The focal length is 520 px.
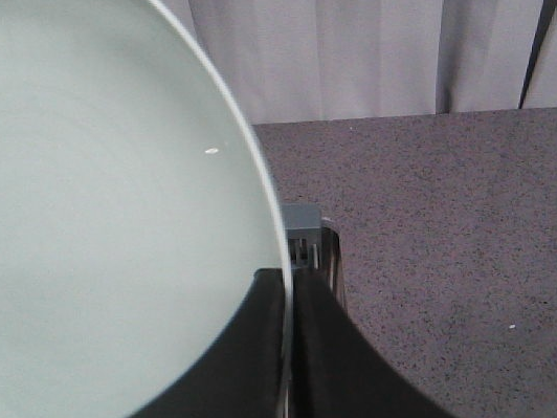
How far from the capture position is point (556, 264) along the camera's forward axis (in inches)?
19.37

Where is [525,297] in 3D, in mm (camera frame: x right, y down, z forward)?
(222, 79, 472)

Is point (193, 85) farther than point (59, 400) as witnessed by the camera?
No

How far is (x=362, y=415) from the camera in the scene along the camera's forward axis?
2.60 inches

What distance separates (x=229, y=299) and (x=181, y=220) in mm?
26

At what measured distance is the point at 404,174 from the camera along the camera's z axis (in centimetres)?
59.6

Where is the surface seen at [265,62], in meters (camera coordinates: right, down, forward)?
(-0.016, -0.178, 0.621)

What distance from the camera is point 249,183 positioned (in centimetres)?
12.4

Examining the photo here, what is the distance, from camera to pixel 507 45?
0.590 metres

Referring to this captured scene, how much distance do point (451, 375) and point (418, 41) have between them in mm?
370

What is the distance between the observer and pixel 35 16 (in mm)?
140

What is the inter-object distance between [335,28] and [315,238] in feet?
0.806

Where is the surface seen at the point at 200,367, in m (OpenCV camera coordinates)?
(-0.011, 0.023, 0.079)

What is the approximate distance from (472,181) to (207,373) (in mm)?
553

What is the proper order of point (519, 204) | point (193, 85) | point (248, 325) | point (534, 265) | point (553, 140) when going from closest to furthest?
point (248, 325) → point (193, 85) → point (534, 265) → point (519, 204) → point (553, 140)

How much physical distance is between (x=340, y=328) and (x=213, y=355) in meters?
0.023

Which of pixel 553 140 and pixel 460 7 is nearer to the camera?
pixel 460 7

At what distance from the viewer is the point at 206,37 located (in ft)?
2.005

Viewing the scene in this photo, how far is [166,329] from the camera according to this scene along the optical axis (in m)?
0.155

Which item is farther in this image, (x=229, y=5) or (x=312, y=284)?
(x=229, y=5)

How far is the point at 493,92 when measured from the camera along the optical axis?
2.108 feet

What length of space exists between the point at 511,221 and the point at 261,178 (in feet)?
1.590

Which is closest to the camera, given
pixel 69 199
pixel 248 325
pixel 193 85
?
pixel 248 325
